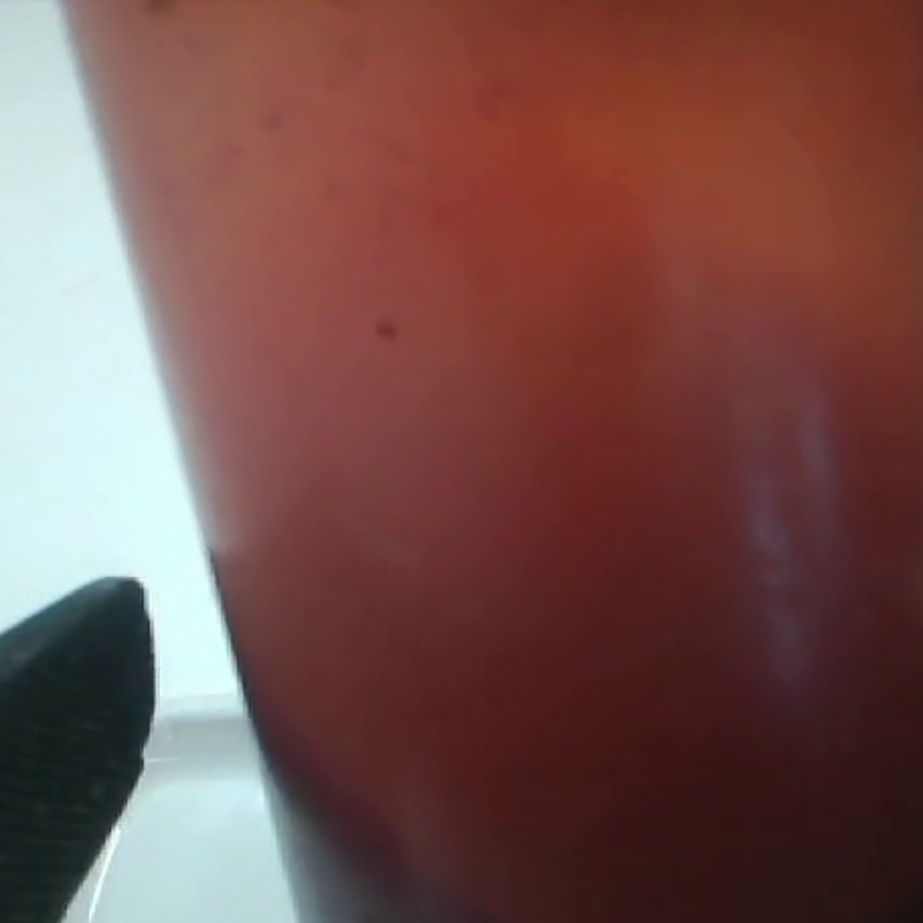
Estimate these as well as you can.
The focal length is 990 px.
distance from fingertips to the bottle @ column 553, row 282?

2.5 in.

